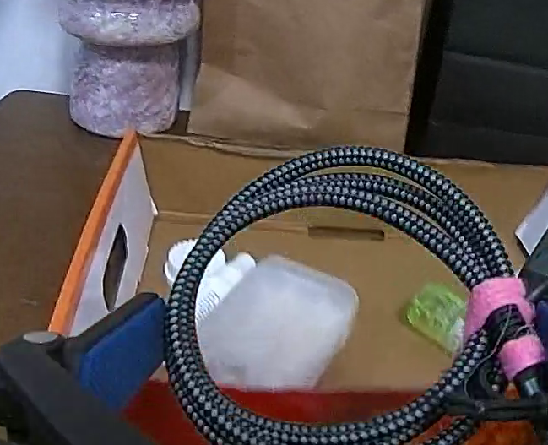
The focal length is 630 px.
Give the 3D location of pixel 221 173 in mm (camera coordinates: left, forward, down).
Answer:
(38, 452, -35)

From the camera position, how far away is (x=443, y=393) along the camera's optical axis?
13.1 centimetres

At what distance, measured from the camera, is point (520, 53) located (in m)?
0.50

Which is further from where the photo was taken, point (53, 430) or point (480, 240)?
point (480, 240)

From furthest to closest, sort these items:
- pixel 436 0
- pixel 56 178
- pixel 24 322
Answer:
pixel 436 0 → pixel 56 178 → pixel 24 322

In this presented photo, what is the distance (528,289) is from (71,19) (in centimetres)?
48.5

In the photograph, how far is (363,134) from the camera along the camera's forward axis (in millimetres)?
584

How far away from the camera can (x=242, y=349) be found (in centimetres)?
31.2

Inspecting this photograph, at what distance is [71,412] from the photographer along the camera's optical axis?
3.16 inches

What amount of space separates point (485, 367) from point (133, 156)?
32.8 cm

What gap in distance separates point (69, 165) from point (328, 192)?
0.41 metres

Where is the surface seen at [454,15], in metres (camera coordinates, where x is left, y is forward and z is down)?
(-0.150, 0.491, -0.172)

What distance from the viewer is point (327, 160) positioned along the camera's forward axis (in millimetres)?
171

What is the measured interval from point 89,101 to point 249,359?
352mm

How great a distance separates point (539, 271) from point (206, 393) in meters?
0.09

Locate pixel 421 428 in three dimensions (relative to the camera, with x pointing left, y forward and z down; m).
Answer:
(-0.031, 0.130, 0.046)

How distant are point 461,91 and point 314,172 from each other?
39.2cm

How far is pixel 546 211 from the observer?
45.8 centimetres

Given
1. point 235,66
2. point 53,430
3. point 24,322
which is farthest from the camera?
point 235,66

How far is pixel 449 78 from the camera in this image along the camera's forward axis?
0.52 metres

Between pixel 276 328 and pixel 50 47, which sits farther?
pixel 50 47

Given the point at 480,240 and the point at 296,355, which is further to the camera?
the point at 296,355

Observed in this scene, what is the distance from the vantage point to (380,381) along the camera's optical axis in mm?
350
